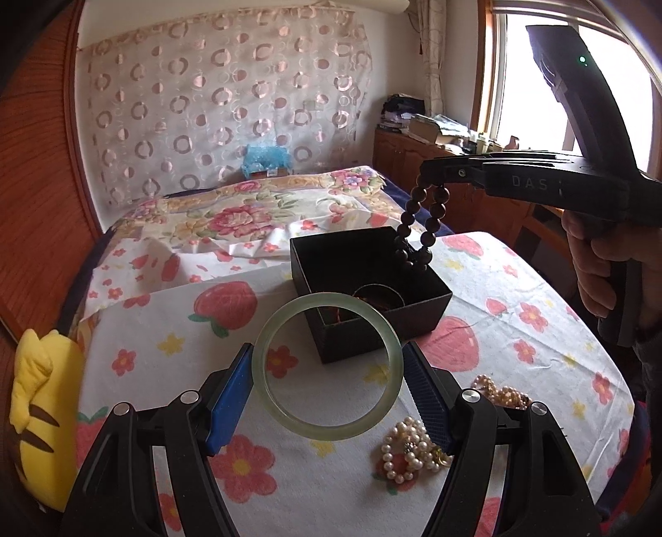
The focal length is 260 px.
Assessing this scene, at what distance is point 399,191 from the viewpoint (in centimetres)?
126.5

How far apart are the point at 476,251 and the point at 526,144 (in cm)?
144.7

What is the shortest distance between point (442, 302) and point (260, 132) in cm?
199.7

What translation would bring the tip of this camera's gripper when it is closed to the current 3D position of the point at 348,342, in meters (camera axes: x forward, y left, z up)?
(0.080, -0.015, -0.017)

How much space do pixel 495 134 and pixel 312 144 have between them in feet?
4.988

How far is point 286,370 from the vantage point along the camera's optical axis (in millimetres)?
219

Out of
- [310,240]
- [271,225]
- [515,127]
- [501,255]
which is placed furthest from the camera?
[515,127]

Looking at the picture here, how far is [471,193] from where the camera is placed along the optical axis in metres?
1.319

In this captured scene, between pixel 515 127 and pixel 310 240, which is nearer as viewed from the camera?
pixel 310 240

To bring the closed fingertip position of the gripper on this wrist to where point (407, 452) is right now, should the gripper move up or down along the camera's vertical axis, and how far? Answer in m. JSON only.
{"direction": "down", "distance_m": 0.086}

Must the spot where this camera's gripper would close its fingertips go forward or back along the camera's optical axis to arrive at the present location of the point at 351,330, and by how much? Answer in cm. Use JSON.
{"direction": "forward", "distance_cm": 6.9}

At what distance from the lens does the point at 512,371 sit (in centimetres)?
21.3

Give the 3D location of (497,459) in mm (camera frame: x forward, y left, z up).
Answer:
(145, -146, -157)

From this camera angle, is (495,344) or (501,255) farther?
(501,255)

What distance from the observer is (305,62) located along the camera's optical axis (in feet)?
4.608

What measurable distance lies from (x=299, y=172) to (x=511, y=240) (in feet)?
5.478

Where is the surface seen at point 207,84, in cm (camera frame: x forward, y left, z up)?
(125.2, 87.8, 141.3)

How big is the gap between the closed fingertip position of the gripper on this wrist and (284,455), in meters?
0.109

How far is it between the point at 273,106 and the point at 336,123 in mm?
540

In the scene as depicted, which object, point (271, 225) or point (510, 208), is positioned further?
point (510, 208)

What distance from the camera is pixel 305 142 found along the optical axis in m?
1.854

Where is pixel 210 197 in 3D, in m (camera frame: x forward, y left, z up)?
(1.149, 0.611, 0.429)

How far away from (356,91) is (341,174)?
101.0 cm

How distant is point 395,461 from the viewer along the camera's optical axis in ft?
0.506

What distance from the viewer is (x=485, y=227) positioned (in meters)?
1.295

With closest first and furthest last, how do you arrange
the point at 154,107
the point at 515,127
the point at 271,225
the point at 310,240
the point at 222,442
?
the point at 222,442 → the point at 310,240 → the point at 271,225 → the point at 154,107 → the point at 515,127

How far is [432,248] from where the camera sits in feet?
1.256
